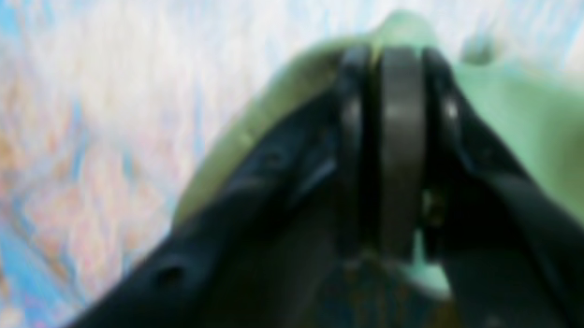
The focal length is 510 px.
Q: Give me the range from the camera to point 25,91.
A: 0.430 m
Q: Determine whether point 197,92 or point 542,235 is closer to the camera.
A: point 542,235
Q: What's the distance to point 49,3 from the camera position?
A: 0.468 m
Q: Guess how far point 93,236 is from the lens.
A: 0.386 m
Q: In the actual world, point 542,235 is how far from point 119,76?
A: 0.421 m
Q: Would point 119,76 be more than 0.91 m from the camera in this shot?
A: no
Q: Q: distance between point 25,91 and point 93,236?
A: 0.132 m
